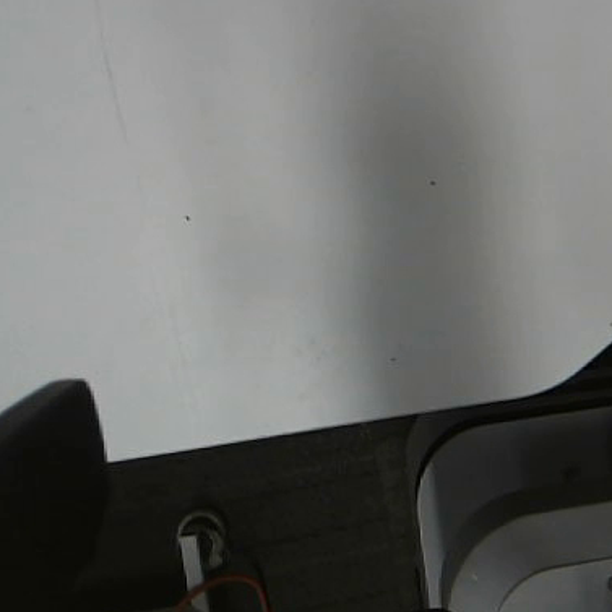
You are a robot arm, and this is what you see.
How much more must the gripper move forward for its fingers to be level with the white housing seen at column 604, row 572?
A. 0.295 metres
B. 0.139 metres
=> A
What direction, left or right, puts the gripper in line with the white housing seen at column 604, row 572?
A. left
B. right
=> B
